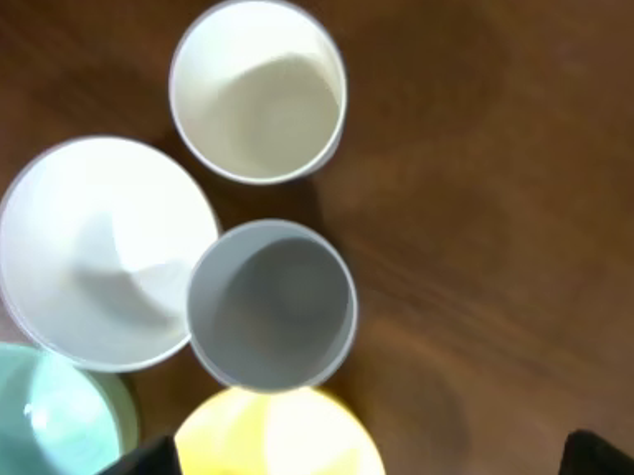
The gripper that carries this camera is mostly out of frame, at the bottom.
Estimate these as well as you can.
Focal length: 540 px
Project the fingertip-to-teal cup vector onto the approach axis: how long is it, in cm? Answer in a sentence.
Answer: In the pointing direction, the distance still to close between the jaws and the teal cup is 18.5 cm.
For alignment with the teal cup, is a left correction of the hand required?
Answer: Yes
